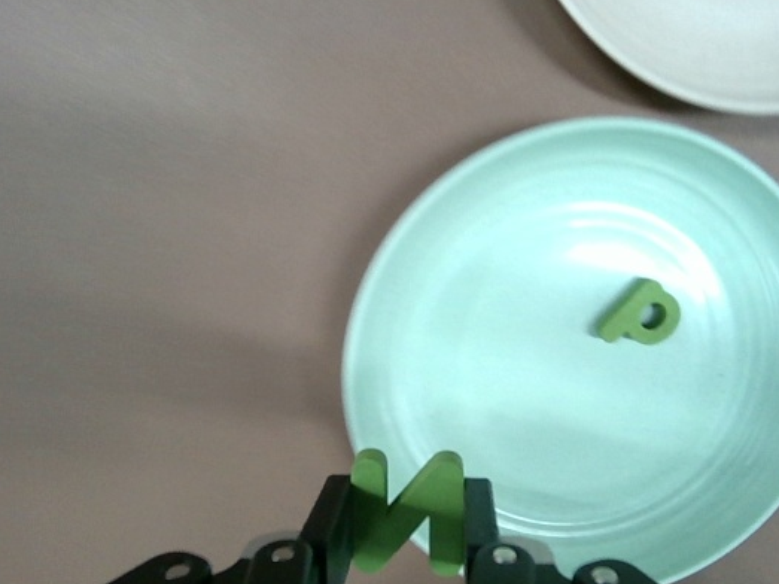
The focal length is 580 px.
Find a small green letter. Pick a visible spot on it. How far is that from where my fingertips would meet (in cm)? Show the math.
Where the fingertips would meet: pixel (407, 527), depth ~ 16.4 cm
Small green letter: pixel (645, 313), depth ~ 24.1 cm
Forward = object depth - fingertip depth = 24.1 - 16.4 = 7.7 cm
Right of the fingertips ~ 9.5 cm
Down from the fingertips ~ -6.0 cm
Straight-line distance = sqrt(forward**2 + right**2 + down**2) = sqrt(7.7**2 + 9.5**2 + (-6.0)**2) = 13.6 cm
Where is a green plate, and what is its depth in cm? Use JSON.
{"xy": [642, 455], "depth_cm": 25.7}
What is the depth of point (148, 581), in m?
0.105
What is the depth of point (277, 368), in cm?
24.5
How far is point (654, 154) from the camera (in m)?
0.219
